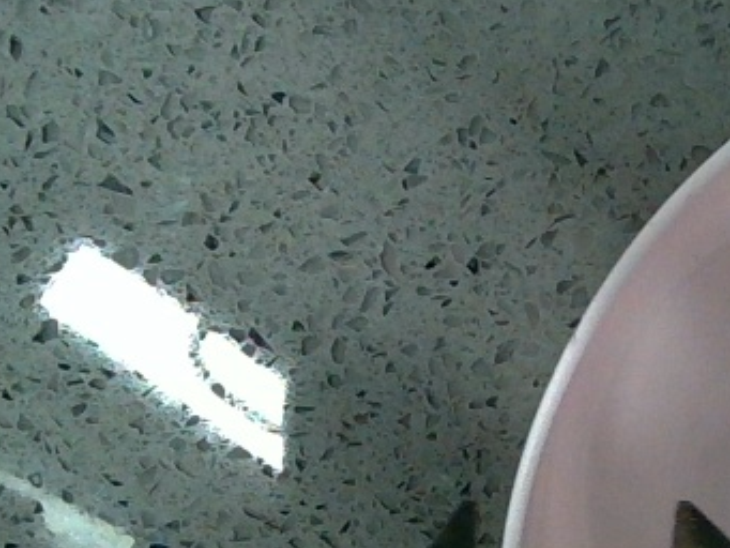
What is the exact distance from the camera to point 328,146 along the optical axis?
0.123 metres

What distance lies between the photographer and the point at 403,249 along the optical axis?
0.123 meters

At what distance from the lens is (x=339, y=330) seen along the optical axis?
12.4 cm

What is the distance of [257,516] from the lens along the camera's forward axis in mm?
125

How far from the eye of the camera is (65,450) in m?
0.126

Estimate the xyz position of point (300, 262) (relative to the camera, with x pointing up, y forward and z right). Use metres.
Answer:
(0.002, 0.124, -0.009)

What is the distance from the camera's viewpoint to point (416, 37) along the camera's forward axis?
0.122 m

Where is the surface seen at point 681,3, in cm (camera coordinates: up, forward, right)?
(3.9, 12.0, 4.5)

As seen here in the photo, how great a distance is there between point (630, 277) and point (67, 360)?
84mm

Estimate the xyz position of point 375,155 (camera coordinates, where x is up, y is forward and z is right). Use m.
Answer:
(0.017, 0.123, 0.002)

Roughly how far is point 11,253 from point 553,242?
76 millimetres

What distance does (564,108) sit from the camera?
12.1 cm

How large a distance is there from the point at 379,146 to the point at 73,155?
0.042 meters

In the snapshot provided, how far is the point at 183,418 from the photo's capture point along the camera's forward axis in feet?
0.411

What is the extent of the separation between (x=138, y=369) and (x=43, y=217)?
0.97 inches

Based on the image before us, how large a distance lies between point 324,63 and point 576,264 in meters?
0.046

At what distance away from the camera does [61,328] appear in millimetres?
126

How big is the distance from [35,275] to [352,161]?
4.7 centimetres
